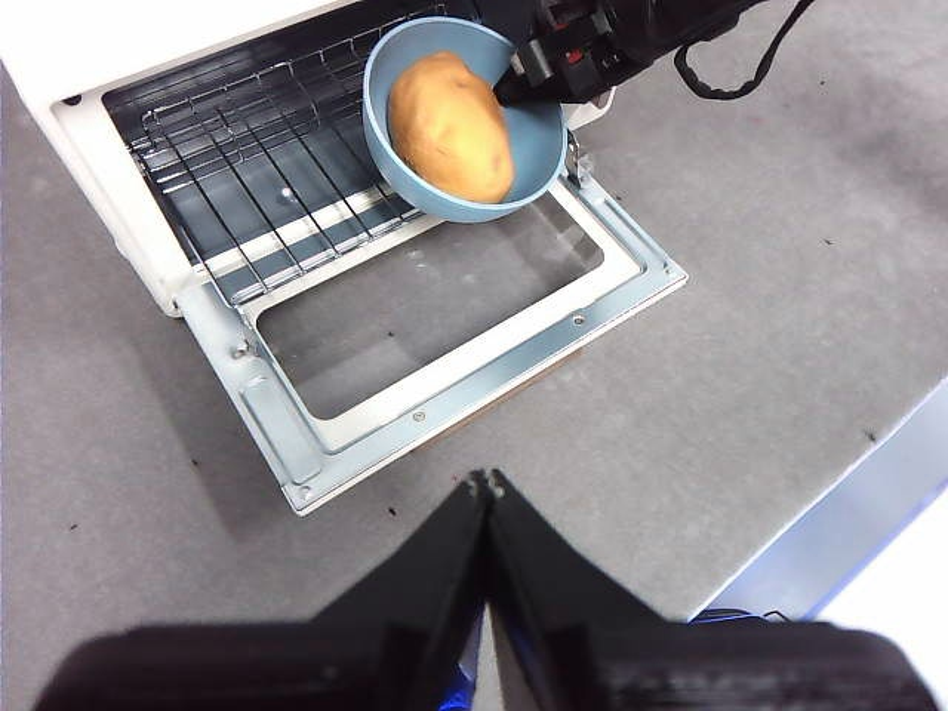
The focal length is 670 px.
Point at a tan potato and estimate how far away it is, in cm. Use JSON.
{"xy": [446, 117], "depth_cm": 39.7}
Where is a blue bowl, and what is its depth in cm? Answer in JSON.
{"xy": [535, 125], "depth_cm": 43.2}
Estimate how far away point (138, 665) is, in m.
0.053
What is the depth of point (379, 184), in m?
0.468
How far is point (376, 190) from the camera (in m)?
0.466
